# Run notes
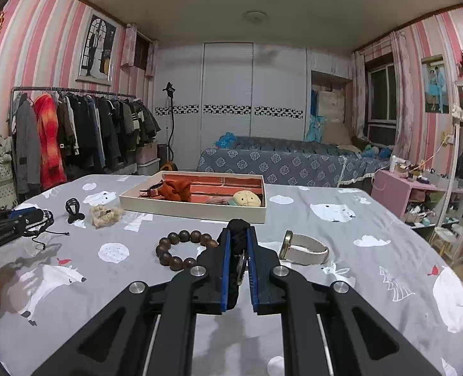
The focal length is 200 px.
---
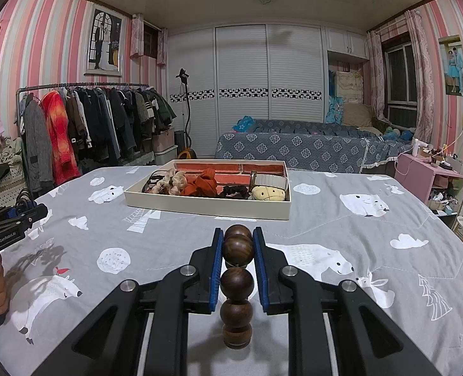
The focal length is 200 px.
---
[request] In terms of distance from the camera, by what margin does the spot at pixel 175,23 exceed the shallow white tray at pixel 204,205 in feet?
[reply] 7.2
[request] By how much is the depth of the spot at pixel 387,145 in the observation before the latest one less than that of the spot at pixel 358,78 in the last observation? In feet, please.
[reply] 1.4
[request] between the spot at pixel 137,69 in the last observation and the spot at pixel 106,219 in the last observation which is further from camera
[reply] spot at pixel 137,69 in the last observation
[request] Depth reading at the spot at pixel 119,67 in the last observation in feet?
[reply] 6.7
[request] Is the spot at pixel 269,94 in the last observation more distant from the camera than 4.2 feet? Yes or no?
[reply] Yes.
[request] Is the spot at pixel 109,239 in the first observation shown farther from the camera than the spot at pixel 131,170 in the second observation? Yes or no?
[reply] No.
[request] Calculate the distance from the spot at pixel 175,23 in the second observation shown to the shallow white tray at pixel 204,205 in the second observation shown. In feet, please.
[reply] 12.7
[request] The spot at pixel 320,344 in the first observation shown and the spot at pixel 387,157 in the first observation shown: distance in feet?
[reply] 9.7
